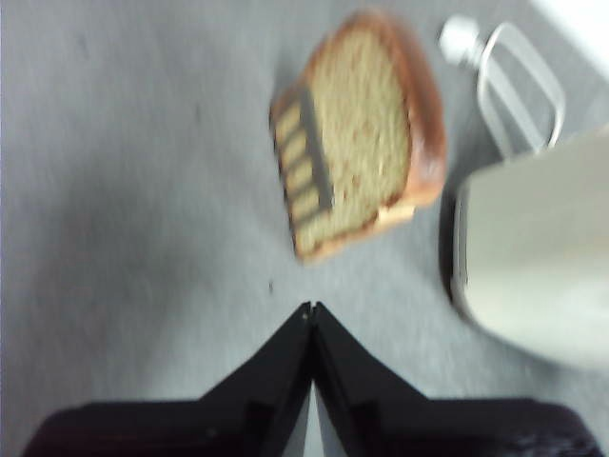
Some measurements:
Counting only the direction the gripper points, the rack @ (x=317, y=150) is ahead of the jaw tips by 149 mm.
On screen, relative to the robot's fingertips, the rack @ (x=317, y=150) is higher.
